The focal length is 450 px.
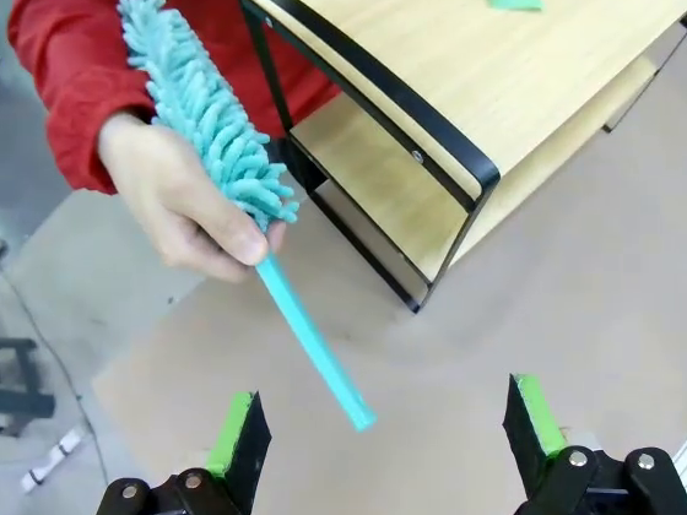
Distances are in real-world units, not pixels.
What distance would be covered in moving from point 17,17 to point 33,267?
1.695 m

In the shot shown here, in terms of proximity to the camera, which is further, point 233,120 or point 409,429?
point 409,429

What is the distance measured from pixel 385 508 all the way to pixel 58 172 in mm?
1939

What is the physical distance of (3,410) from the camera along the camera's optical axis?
3.812 feet

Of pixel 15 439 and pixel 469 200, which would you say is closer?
pixel 469 200

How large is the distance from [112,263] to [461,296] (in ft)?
4.862

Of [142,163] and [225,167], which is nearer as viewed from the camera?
[142,163]

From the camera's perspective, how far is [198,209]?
225 mm

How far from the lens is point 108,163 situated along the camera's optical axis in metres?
0.247

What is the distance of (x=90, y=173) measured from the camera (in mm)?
255

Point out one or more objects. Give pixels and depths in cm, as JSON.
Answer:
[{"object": "duster", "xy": [209, 112], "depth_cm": 25.8}]

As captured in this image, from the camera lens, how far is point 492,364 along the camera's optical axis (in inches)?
19.54

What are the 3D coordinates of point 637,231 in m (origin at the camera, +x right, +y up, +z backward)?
(0.405, 0.037, -0.523)

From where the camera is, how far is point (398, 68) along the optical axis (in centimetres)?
21.6

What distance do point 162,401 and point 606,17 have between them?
23.55 inches

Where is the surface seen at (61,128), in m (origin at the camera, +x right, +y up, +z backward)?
(-0.187, 0.086, -0.247)

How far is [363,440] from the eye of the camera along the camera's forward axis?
0.486 m

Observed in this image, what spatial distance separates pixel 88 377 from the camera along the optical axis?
1.452m
